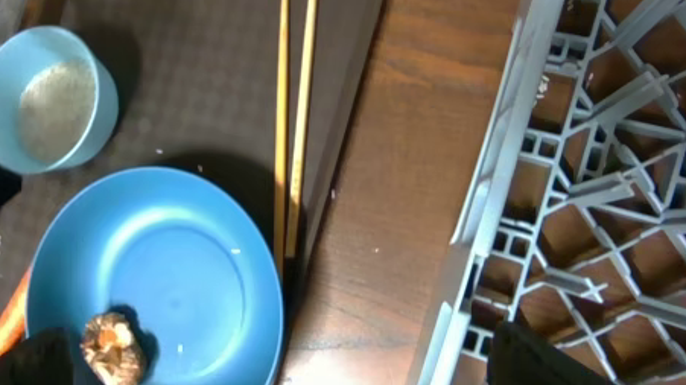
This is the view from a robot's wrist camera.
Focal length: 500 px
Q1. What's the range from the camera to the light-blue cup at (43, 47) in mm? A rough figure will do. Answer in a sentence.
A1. Relative to the camera, the light-blue cup sits at a depth of 417 millimeters.

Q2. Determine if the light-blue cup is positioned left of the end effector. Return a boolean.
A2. true

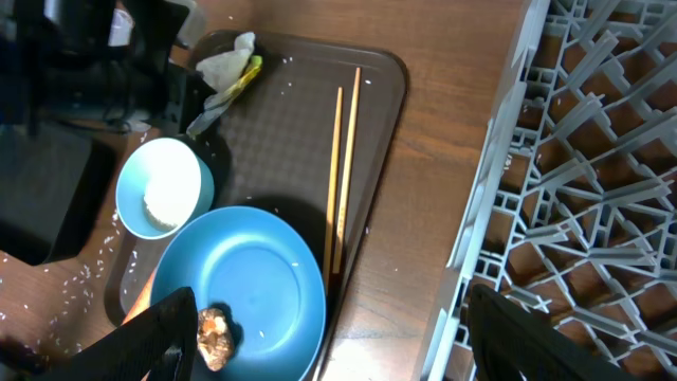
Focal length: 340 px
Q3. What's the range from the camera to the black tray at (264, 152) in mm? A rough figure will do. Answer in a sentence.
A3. Relative to the camera, the black tray at (264, 152) sits at a depth of 422 millimeters.

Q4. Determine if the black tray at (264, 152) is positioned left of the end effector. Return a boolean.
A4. true

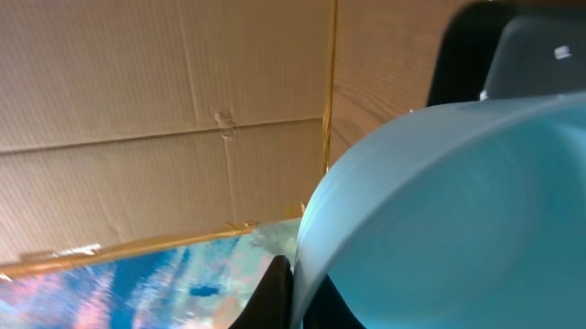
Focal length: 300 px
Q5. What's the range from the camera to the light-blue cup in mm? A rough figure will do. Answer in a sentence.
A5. Relative to the camera, the light-blue cup sits at a depth of 123 millimeters.

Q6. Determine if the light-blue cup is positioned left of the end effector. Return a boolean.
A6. false

